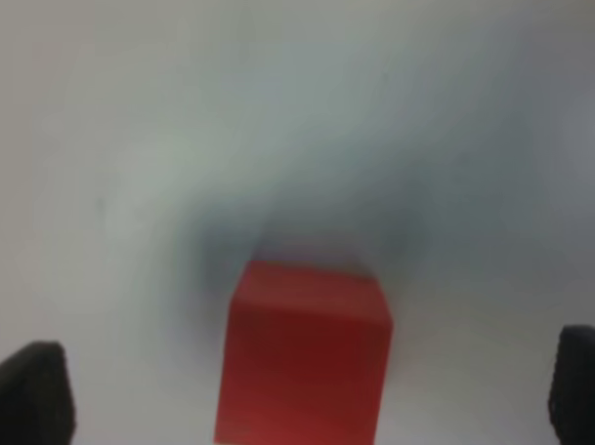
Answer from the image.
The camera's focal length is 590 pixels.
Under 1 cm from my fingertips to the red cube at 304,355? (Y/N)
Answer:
N.
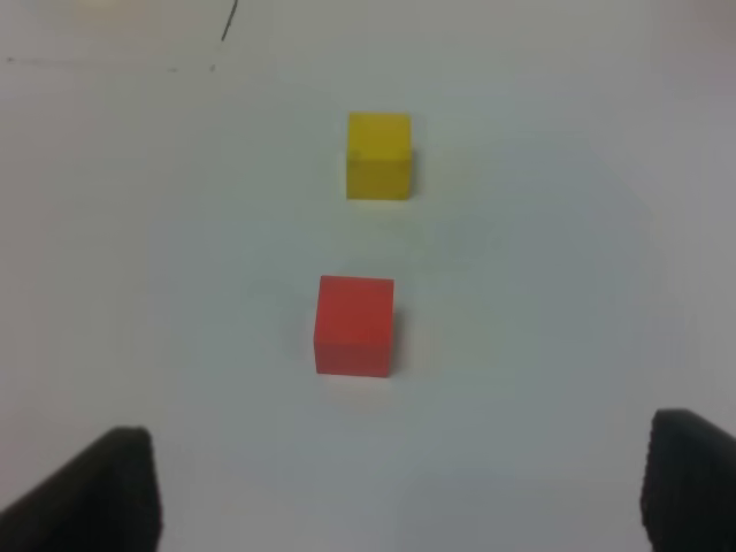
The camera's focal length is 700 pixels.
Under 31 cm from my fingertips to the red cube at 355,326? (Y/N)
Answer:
Y.
